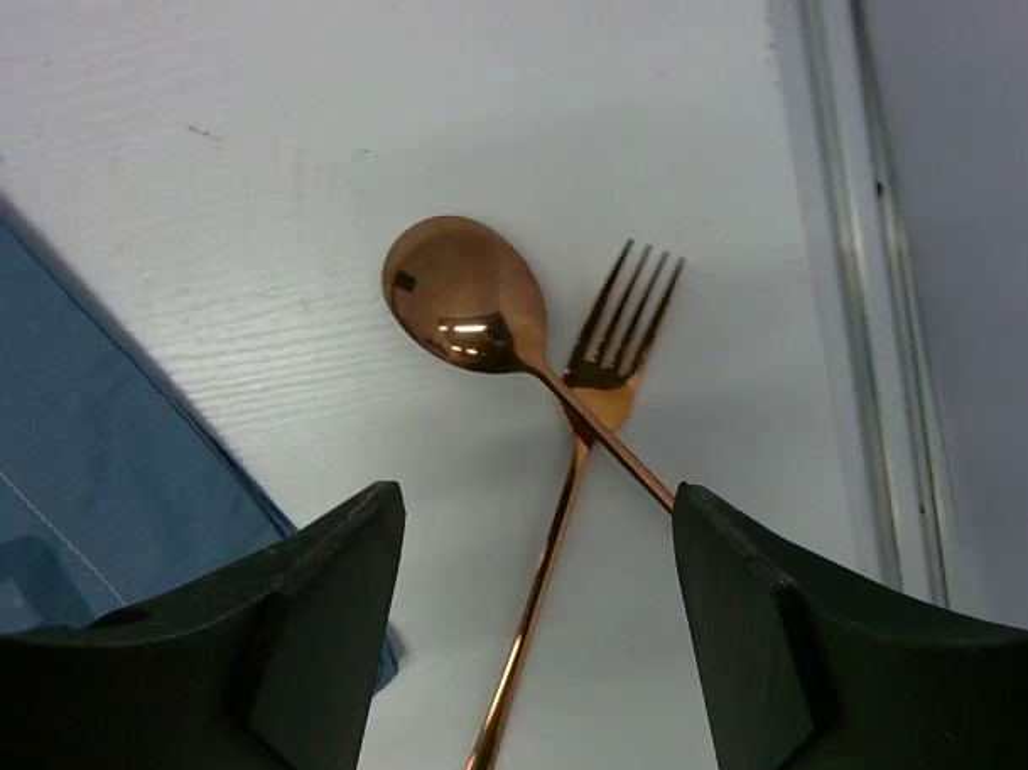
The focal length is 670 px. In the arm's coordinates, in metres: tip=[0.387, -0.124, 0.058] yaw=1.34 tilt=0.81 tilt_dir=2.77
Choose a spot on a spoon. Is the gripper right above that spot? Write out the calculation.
Spoon: at (463, 294)
Spot straight below the gripper: (510, 459)
Offset right in the image ≈ -0.014 m
Offset up in the image ≈ 0.050 m
Image right, in the arm's axes = (cos(yaw), sin(yaw)) = (cos(1.34), sin(1.34)) = (0.229, 0.973)
Image up, in the arm's axes = (-sin(yaw), cos(yaw)) = (-0.973, 0.229)
Move = offset right * image right + offset up * image up = -0.014 * (0.229, 0.973) + 0.050 * (-0.973, 0.229) = (-0.052, -0.002) m
Target = tip + move = (0.387, -0.124) + (-0.052, -0.002) = (0.335, -0.126) m
Length of the move = sqrt((-0.052)^2 + (-0.002)^2) = 0.052 m
Lined up (within 0.02 m)? 0.052 >= 0.02, so no
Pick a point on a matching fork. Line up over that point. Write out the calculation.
Matching fork: at (605, 367)
Spot straight below the gripper: (510, 459)
Offset right in the image ≈ 0.030 m
Offset up in the image ≈ 0.029 m
Image right, in the arm's axes = (cos(yaw), sin(yaw)) = (cos(1.34), sin(1.34)) = (0.229, 0.973)
Image up, in the arm's axes = (-sin(yaw), cos(yaw)) = (-0.973, 0.229)
Move = offset right * image right + offset up * image up = 0.030 * (0.229, 0.973) + 0.029 * (-0.973, 0.229) = (-0.021, 0.036) m
Target = tip + move = (0.387, -0.124) + (-0.021, 0.036) = (0.366, -0.088) m
Length of the move = sqrt((-0.021)^2 + 0.036^2) = 0.042 m
Lined up already (within 0.02 m)? 0.042 >= 0.02, so no
